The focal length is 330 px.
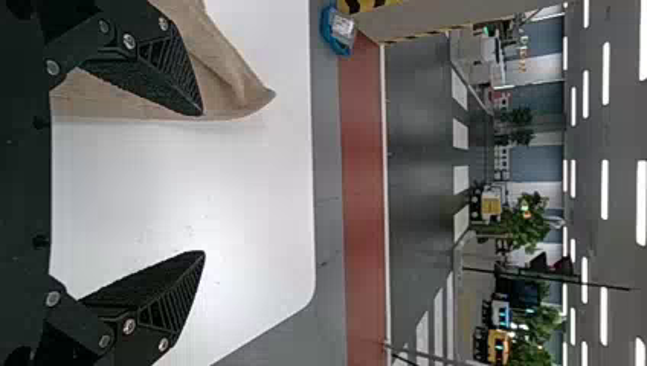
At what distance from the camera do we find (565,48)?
1155.0 cm

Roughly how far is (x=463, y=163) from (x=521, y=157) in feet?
23.910

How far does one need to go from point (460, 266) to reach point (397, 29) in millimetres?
4945

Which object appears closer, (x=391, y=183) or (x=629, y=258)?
(x=391, y=183)

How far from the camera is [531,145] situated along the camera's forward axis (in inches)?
502.35

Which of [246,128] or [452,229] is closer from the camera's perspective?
[246,128]

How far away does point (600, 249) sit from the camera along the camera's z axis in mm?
7107

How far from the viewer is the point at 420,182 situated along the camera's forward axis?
4.325 m

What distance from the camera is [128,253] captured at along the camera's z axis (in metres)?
0.318

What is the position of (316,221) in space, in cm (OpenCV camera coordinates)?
(-7.5, 25.3, 208.6)

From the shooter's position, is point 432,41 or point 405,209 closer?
point 405,209

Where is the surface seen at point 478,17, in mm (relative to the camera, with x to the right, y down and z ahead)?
(1125, -1234, 2468)

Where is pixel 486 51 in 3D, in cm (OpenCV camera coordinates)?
(341.8, -283.7, 714.0)

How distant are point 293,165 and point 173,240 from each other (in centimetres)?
23.6

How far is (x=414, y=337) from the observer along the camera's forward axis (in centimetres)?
403.5

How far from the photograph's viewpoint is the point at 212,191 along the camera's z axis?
0.405 m

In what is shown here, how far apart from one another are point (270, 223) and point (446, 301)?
5.904 m

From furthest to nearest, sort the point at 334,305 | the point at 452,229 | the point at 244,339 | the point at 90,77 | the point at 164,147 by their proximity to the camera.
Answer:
the point at 452,229
the point at 334,305
the point at 244,339
the point at 164,147
the point at 90,77

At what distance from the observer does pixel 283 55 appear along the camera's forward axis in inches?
20.67

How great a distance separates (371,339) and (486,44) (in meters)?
6.654

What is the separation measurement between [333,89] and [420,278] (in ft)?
9.792

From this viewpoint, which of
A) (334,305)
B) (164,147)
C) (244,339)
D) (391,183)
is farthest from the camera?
(391,183)

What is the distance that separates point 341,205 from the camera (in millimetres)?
2383
